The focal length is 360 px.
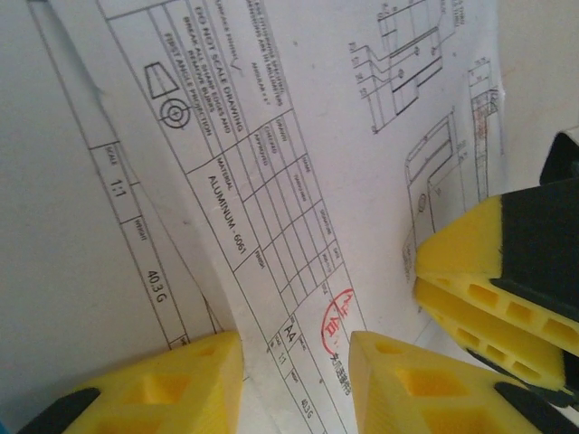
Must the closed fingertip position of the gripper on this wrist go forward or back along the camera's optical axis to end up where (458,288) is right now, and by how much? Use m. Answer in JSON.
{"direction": "forward", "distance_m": 0.034}

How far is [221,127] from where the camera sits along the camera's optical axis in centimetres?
8.7

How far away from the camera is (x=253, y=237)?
9.7 centimetres

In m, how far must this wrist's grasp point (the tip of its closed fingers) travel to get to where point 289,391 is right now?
0.028

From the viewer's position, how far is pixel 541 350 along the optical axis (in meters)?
0.128

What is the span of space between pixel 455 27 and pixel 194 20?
0.434 feet

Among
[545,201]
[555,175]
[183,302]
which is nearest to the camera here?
[183,302]

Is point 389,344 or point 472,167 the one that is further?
point 472,167

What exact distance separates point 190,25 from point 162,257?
53mm

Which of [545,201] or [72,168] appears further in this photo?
[545,201]

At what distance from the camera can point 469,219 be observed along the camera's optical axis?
0.130m

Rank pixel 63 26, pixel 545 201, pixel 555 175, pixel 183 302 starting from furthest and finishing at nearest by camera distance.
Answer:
pixel 555 175 > pixel 545 201 > pixel 183 302 > pixel 63 26

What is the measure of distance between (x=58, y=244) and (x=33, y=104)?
0.086ft

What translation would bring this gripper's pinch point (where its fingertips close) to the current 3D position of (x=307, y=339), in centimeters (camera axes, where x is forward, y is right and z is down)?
(2.2, 0.4, 0.5)

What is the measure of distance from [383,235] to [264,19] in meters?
0.087

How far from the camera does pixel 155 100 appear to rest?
7.6cm

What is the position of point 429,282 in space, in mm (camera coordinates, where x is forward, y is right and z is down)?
(154, 61, 29)

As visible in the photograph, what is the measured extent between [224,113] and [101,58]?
28mm

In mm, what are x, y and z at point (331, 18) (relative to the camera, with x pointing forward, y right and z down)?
(107, 13, -60)

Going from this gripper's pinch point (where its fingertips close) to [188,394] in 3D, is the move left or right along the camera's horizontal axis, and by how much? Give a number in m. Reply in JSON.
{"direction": "left", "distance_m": 0.019}

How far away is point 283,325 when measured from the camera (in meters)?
0.108

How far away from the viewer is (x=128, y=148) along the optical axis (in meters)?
0.074

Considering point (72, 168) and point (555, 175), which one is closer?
point (72, 168)

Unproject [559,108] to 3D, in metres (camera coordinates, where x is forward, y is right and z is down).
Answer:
(0.286, 0.219, -0.087)

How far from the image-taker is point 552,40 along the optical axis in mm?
255

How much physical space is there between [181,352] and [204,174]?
0.133ft

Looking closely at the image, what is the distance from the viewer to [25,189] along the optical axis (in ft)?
0.210
